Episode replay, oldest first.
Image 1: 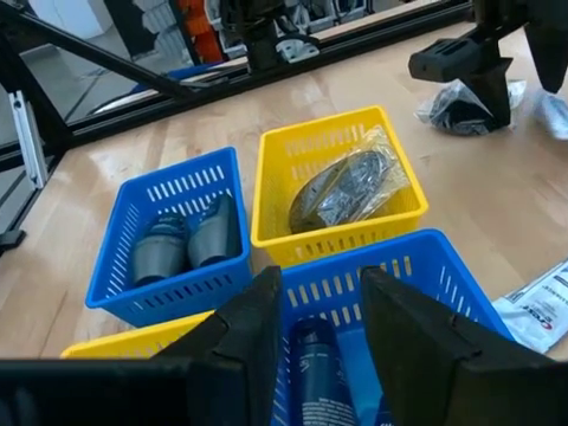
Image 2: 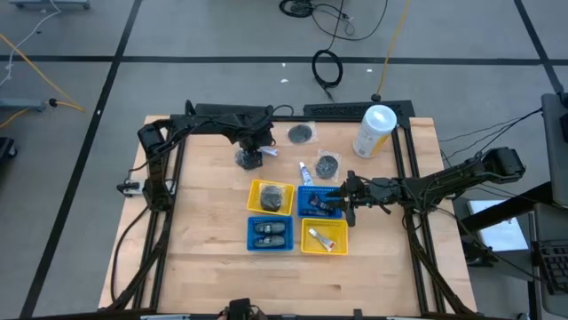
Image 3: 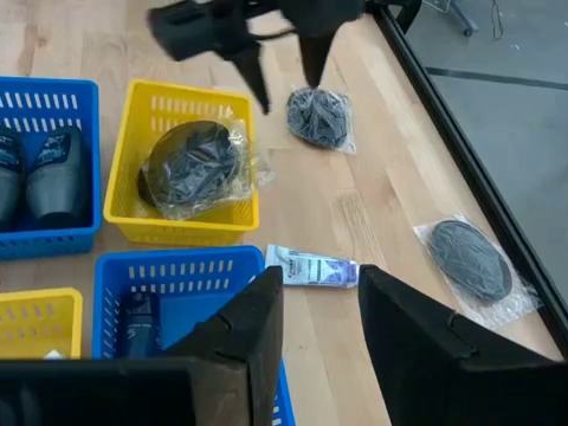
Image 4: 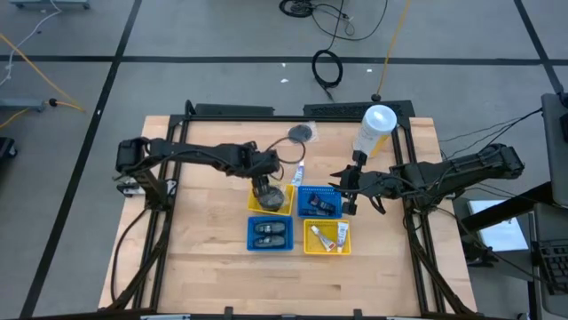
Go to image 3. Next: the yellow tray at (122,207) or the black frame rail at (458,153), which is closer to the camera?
The yellow tray
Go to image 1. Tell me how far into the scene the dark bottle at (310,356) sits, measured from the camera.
Approx. 0.203 meters
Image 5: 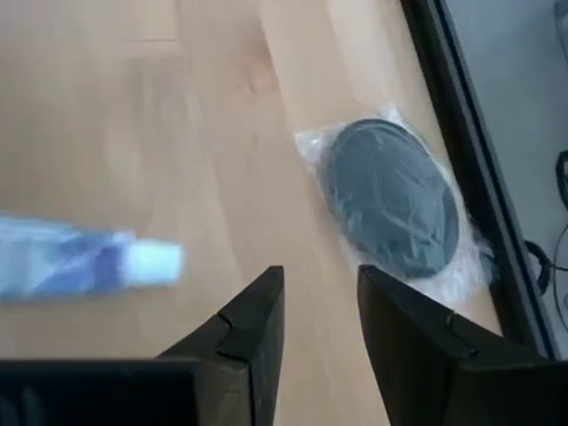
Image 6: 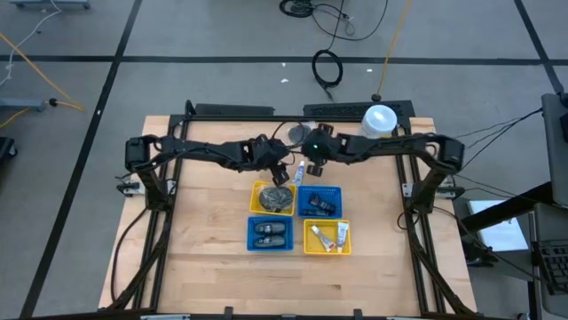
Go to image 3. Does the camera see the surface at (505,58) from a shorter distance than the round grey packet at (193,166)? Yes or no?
No
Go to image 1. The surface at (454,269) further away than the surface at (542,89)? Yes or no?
No
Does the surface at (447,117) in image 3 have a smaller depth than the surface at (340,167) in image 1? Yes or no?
No
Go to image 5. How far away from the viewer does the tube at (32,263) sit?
Approx. 0.134 meters
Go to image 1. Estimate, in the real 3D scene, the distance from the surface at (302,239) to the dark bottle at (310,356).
Approx. 0.070 meters
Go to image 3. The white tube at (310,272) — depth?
Approx. 0.336 meters
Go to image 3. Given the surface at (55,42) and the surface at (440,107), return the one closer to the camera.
The surface at (55,42)
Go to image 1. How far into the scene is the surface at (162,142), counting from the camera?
Approx. 0.550 meters
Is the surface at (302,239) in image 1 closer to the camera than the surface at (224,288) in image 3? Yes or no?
Yes
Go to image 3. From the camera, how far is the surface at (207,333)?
Approx. 0.066 meters
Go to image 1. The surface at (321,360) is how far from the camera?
Approx. 0.202 meters
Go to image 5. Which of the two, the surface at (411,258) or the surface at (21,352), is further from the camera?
The surface at (411,258)
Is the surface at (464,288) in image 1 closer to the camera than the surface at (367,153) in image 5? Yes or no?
Yes
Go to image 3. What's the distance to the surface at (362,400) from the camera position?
Approx. 0.302 meters
